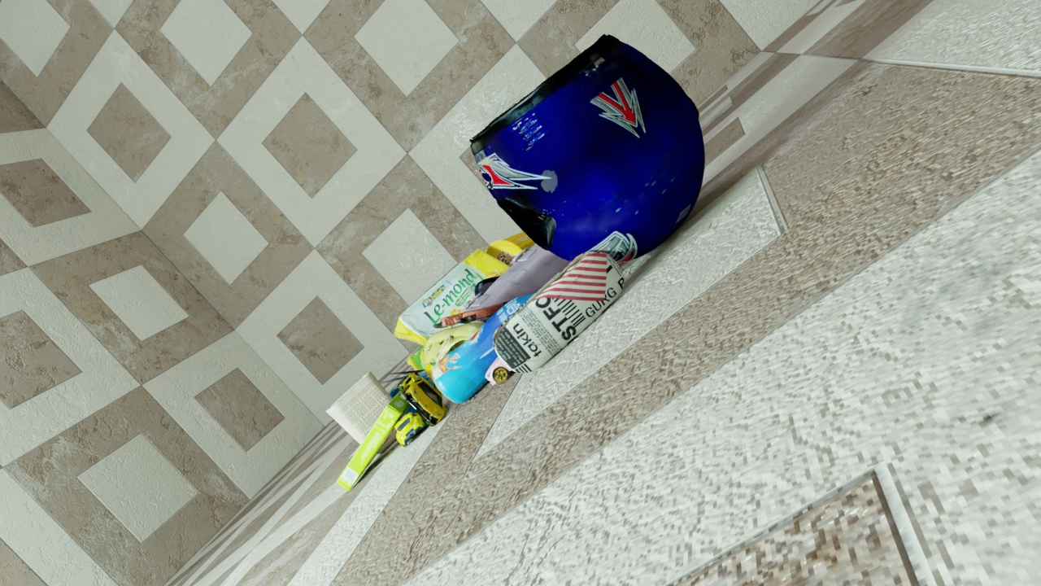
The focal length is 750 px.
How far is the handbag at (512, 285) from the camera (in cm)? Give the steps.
Opposite edges: (447, 326), (542, 247)
Real size ≈ 19.8 cm
Apparent size = √((542 - 447)² + (326 - 247)²) = 124 px
Distance from the camera = focal length × real size / apparent size = 750 × 19.8 / 124 = 119.8 cm
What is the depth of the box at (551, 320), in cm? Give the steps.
Opposite edges: (503, 361), (616, 262)
Real size ≈ 16.6 cm
Apparent size = √((616 - 503)² + (361 - 262)²) = 150 px
Distance from the camera = focal length × real size / apparent size = 750 × 16.6 / 150 = 83.0 cm
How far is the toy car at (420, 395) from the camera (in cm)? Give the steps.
Opposite edges: (404, 377), (444, 417)
Real size ≈ 8.1 cm
Apparent size = √((444 - 404)² + (417 - 377)²) = 57 px
Distance from the camera = focal length × real size / apparent size = 750 × 8.1 / 57 = 106.6 cm
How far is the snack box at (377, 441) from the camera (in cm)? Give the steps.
Opposite edges: (405, 398), (342, 487)
Real size ≈ 16.4 cm
Apparent size = √((405 - 342)² + (487 - 398)²) = 109 px
Distance from the camera = focal length × real size / apparent size = 750 × 16.4 / 109 = 112.8 cm
